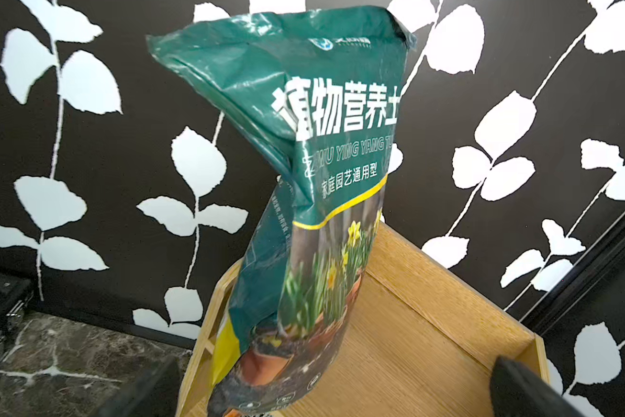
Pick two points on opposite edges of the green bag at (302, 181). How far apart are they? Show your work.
Actual size ≈ 25.5 cm
Opposite edges: (277, 14), (330, 362)
Size in pixels = √((330 − 277)² + (362 − 14)²) = 352 px
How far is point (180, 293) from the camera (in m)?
0.591
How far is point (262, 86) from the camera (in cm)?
17.5
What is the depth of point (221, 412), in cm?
22.8
